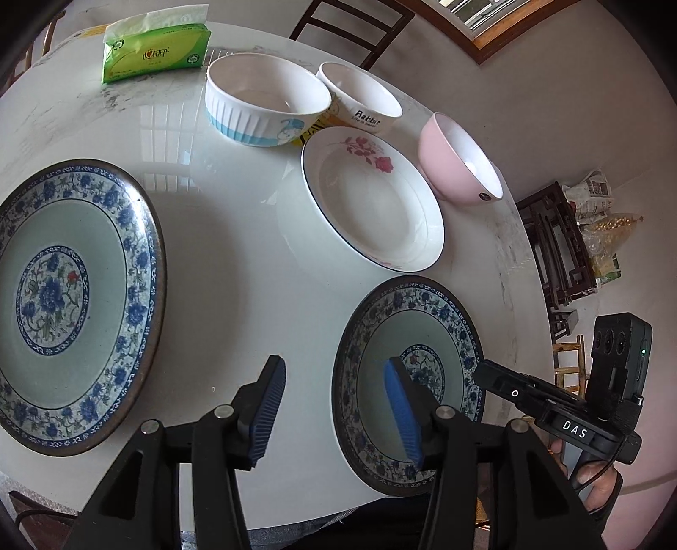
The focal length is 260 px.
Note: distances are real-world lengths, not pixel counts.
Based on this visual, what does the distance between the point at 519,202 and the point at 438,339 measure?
7.795 feet

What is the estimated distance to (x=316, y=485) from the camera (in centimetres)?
15.2

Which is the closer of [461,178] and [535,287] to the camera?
[461,178]

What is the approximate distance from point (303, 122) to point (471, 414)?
324mm

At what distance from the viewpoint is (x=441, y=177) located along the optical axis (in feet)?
0.928

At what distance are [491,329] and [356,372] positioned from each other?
25.2 centimetres

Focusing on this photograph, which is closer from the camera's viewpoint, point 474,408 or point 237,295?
point 237,295

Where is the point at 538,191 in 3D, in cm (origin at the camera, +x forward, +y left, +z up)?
(165.0, -183.1, 90.4)

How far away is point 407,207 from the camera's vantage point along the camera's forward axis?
284mm

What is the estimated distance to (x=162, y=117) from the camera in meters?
0.166

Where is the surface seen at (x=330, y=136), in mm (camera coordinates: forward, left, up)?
(230, 4, 158)

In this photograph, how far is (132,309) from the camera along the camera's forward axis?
0.390 ft

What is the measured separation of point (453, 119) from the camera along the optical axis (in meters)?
1.084

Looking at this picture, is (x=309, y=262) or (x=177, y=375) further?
(x=309, y=262)

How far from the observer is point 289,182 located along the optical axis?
0.217 m

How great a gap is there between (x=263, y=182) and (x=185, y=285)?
4.33 inches

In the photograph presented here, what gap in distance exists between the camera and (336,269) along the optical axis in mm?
215

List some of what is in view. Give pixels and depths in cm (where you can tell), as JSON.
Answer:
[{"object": "larger blue plate", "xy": [76, 296]}, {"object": "rose-printed dish", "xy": [372, 203], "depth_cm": 26.3}]
